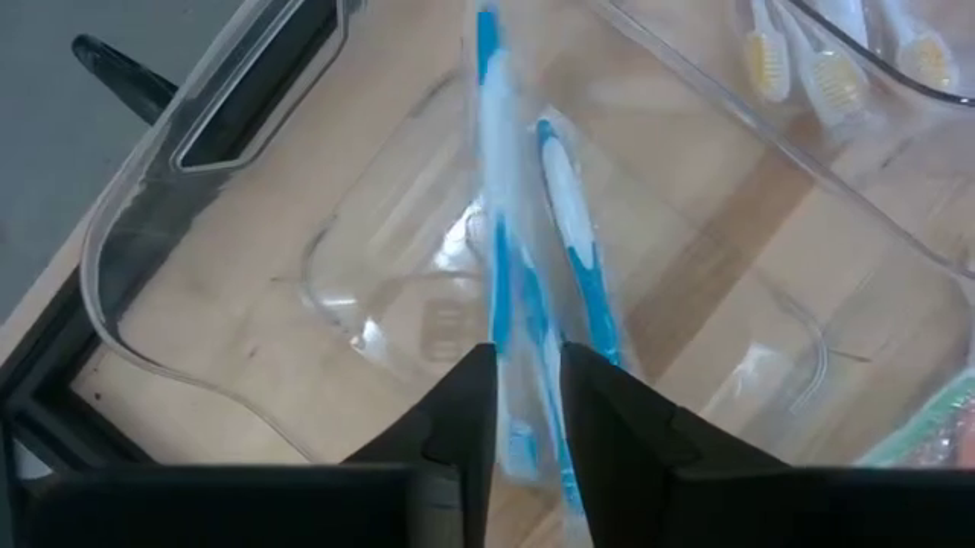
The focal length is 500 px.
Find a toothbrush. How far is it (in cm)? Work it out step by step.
Position in the image: (767, 52)
Endpoints: (746, 54), (786, 48)
Span in pixels = sqrt((786 - 746)^2 + (54 - 48)^2) = 40 px
Real span ≈ 1.7 cm
Distance from the camera = focal length * real span / span in pixels = 500 * 1.7 / 40 = 21.2 cm
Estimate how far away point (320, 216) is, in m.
0.237
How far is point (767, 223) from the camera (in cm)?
22.5
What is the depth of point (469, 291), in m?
0.233
